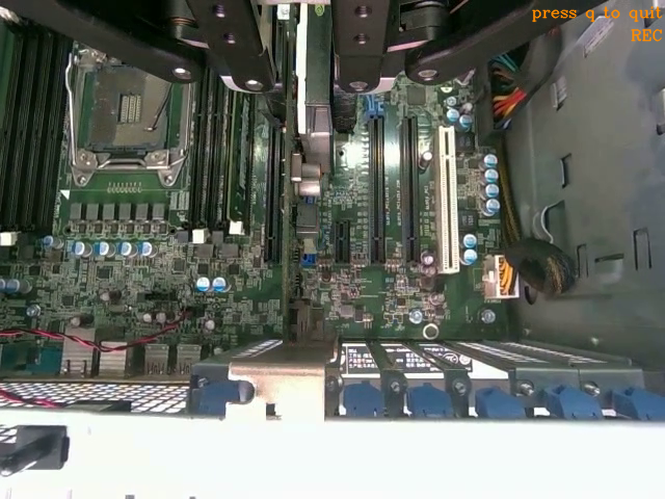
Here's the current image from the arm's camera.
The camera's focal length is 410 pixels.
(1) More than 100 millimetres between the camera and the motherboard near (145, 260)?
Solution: yes
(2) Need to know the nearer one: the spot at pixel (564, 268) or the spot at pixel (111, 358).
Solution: spot at pixel (564, 268)
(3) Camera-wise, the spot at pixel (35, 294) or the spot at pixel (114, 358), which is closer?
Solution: spot at pixel (114, 358)
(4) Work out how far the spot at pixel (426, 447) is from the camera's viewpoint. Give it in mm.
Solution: 86
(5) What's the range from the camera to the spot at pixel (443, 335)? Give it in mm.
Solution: 235
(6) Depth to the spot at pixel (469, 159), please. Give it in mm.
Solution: 248
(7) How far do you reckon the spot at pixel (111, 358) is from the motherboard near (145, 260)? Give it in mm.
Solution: 61
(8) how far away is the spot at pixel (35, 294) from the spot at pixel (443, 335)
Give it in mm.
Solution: 245
